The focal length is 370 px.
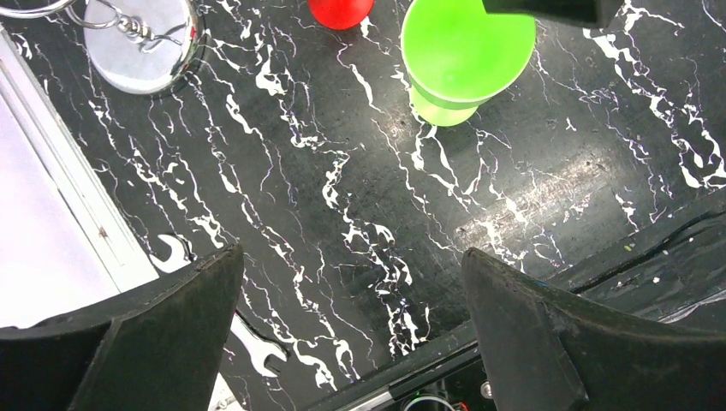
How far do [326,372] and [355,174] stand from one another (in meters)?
0.244

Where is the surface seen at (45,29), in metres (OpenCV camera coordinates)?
(-0.393, -0.227, 0.463)

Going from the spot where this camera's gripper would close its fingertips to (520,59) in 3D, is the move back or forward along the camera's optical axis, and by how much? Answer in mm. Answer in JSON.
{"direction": "forward", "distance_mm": 82}

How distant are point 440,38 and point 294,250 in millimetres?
285

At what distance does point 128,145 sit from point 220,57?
162mm

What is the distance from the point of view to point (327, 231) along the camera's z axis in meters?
0.432

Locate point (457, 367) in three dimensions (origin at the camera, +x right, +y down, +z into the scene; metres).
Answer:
(0.117, 0.183, 0.424)

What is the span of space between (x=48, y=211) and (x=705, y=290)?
2.629 ft

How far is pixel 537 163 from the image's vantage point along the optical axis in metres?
0.390

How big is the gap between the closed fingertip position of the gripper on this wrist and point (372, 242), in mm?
278

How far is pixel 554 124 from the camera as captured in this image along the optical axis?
0.384m

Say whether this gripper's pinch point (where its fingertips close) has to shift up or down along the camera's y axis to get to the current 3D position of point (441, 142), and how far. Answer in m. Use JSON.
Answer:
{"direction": "up", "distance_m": 0.090}

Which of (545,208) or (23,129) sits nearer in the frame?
(545,208)

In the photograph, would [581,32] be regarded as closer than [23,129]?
Yes

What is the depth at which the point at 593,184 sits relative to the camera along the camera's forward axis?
38.4 cm

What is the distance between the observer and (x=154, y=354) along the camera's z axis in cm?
8.5

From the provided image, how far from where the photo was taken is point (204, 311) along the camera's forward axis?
0.368 ft

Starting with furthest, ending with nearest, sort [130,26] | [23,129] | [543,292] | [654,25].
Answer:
[23,129] > [130,26] > [654,25] > [543,292]

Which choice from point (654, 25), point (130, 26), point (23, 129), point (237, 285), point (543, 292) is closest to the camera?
point (543, 292)

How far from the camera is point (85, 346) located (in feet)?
0.207

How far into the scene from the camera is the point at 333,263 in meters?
0.435

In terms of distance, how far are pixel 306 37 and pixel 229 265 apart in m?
0.351

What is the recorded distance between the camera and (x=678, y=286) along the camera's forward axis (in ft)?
1.251

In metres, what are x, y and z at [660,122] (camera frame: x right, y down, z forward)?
(0.307, -0.088, 0.368)

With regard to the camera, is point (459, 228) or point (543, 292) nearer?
point (543, 292)

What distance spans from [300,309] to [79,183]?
342mm

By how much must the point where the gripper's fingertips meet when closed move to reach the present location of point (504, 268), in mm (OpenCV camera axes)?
(49, 1, -34)
